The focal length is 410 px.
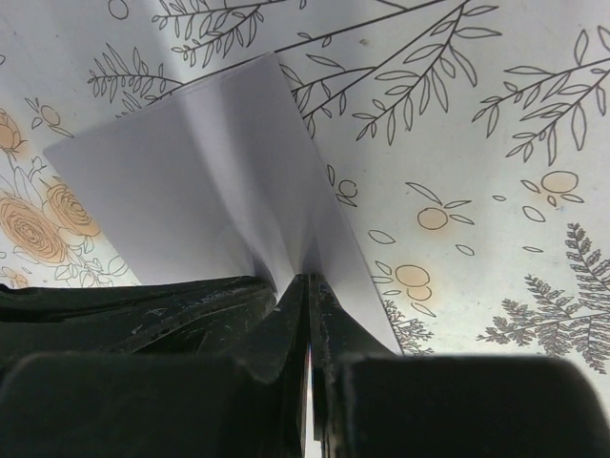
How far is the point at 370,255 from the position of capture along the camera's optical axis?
13.7cm

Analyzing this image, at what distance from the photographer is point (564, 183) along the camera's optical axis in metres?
0.103

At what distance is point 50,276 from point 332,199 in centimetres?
17.2

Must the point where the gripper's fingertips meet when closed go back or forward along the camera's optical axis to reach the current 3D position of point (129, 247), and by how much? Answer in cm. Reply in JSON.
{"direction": "forward", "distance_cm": 3.0}

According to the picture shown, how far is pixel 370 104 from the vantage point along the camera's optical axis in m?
0.108

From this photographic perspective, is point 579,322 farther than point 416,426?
Yes

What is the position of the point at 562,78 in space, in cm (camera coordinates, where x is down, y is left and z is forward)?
(-3.3, -5.7, 9.0)

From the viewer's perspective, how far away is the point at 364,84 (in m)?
0.105

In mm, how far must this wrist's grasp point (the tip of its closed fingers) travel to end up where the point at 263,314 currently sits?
23

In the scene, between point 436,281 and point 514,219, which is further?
point 436,281

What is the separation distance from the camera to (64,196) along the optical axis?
174 mm

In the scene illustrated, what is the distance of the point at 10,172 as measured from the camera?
0.176 m

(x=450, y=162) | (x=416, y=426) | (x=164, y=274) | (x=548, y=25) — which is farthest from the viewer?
(x=164, y=274)

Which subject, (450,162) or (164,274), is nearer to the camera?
(450,162)

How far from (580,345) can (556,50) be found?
0.094 meters

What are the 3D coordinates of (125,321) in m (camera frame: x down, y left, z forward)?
(0.024, 0.046, 0.106)

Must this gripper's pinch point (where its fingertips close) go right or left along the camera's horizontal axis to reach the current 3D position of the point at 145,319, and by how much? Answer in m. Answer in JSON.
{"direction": "left", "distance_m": 0.044}

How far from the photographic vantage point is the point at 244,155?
130 millimetres

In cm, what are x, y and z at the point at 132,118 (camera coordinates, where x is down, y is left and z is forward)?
(-3.6, 5.7, 13.7)

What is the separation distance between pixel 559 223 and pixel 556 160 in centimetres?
1.9

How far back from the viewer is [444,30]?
92 mm

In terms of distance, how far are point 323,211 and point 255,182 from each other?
24 mm

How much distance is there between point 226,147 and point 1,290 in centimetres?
7.1

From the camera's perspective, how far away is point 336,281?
0.148 meters

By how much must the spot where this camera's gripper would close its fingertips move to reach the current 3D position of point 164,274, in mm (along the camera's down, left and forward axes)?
(0, 63, 31)

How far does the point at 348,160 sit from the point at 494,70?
0.143 ft

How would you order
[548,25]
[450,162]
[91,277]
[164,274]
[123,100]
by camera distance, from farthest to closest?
1. [91,277]
2. [164,274]
3. [123,100]
4. [450,162]
5. [548,25]
